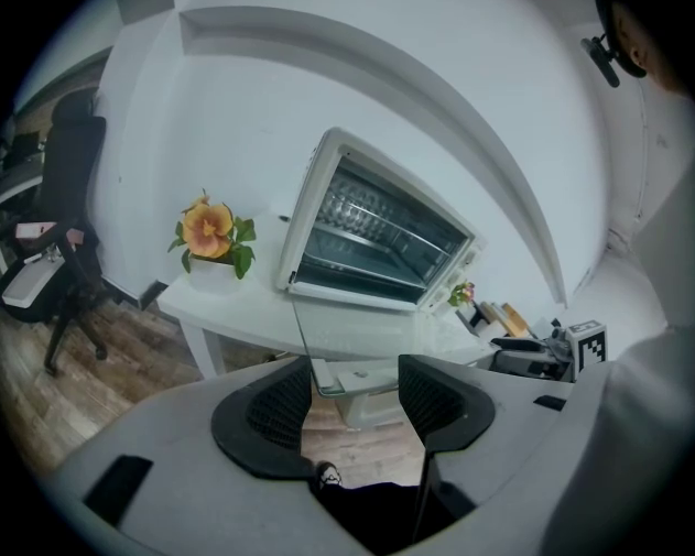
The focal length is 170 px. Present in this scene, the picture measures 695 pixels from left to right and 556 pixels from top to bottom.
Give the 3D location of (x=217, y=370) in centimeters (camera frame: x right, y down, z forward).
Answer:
(-33.4, 23.8, 33.4)

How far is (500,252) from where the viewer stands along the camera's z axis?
91.7 centimetres

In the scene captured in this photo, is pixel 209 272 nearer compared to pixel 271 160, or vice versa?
pixel 209 272

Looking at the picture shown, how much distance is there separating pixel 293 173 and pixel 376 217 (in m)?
0.38

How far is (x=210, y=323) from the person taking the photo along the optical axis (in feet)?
0.62

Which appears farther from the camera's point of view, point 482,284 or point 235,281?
point 482,284

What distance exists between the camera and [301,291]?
285 millimetres

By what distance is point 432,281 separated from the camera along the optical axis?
1.247 feet

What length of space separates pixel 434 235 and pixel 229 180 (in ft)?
2.56

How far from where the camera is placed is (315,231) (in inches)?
15.87

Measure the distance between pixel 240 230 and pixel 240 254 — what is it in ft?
0.10

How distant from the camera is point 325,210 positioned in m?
0.45

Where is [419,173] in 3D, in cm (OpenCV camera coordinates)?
(31.1, -45.9, 62.0)

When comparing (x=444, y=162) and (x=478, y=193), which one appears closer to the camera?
(x=444, y=162)

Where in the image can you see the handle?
(360, 378)

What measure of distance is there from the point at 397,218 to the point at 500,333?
162.6 centimetres

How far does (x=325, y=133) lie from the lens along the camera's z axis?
15.6 cm

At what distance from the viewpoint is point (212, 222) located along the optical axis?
153 millimetres
